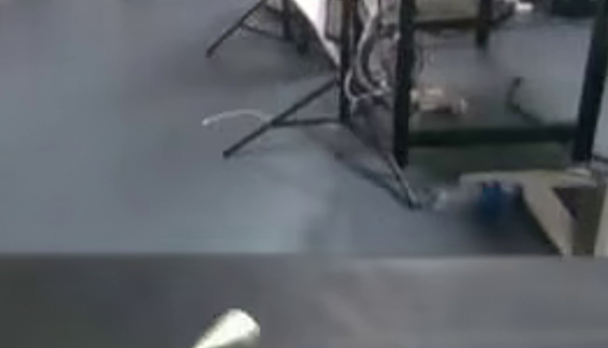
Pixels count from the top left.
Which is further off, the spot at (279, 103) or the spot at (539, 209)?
the spot at (279, 103)
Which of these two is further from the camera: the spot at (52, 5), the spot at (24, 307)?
the spot at (52, 5)
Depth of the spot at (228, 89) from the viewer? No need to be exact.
2.9 m
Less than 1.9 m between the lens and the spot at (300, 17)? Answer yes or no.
no
